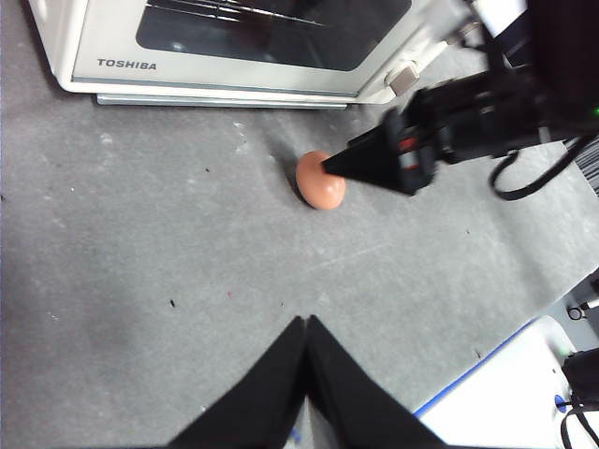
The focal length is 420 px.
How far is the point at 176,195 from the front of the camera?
33.5cm

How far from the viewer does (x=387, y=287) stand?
0.418 m

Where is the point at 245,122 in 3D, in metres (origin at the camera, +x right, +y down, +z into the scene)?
(-0.059, -0.101, 0.415)

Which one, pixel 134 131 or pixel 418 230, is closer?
pixel 134 131

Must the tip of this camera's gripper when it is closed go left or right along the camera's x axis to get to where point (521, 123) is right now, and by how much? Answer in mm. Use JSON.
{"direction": "right", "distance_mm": 155}

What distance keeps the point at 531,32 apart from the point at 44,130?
1.098ft

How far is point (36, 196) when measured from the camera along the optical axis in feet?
0.910

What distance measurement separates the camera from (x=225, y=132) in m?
0.394

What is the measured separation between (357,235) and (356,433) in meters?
0.367

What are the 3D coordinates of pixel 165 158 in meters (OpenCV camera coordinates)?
(-0.115, -0.054, 0.345)

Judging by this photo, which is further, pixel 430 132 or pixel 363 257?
pixel 363 257

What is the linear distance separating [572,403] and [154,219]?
1.622ft

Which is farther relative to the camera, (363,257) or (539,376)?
(539,376)

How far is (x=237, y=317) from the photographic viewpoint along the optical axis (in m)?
0.316

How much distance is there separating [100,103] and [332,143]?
242 mm

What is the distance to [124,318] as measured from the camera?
0.273 meters

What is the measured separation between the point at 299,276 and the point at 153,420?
157mm

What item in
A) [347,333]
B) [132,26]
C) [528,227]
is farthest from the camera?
[528,227]

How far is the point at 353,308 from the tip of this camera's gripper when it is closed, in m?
0.266

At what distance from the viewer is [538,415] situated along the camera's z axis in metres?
0.453

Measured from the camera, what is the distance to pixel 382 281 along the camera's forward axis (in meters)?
0.419

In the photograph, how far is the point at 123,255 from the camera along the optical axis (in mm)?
291

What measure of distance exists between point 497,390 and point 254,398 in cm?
43.4

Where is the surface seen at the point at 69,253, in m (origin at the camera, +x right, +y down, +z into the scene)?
(-0.151, 0.018, 0.273)

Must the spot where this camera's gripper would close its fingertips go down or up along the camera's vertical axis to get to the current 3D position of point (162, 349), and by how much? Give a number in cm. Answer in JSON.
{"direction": "down", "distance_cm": 5.1}

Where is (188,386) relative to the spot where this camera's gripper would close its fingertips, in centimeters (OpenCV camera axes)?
(-7.7, 7.5, 15.3)

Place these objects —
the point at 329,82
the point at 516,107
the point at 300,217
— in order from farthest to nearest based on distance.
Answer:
the point at 329,82 > the point at 300,217 > the point at 516,107
